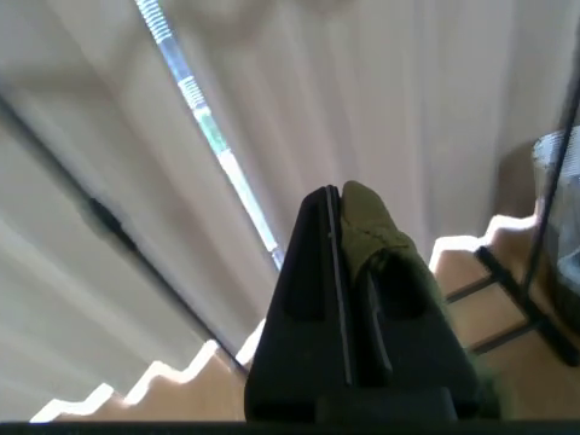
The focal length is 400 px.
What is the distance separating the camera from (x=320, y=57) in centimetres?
67.7

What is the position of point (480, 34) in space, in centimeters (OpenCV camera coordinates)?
(35.6, -34.4, 71.7)

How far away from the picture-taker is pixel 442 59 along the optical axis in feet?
2.402

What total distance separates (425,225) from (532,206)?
1.124ft

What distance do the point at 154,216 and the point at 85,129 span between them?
217 mm

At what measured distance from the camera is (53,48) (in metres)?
0.555

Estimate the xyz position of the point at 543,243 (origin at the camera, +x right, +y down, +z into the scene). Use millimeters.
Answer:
(611, 62, 920)

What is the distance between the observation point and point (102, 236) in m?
0.802

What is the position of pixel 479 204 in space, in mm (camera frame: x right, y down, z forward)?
(521, -36, 1061)

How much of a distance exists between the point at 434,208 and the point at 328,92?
471mm

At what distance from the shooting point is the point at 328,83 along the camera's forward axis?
28.14 inches

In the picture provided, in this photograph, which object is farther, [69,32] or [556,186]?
[556,186]

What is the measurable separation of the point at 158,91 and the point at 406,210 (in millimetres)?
656

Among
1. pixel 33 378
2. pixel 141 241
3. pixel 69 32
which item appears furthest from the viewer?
pixel 33 378

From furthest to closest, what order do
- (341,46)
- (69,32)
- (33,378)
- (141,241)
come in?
(33,378) → (141,241) → (341,46) → (69,32)

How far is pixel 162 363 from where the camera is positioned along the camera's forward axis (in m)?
1.172

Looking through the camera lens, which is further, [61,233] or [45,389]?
[45,389]

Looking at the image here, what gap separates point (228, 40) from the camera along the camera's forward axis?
2.000 feet

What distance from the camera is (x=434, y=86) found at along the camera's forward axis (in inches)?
30.23

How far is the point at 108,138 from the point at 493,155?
84.5 centimetres

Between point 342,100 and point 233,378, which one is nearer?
point 342,100

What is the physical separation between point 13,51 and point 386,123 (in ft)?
2.072

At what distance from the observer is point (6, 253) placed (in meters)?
0.779
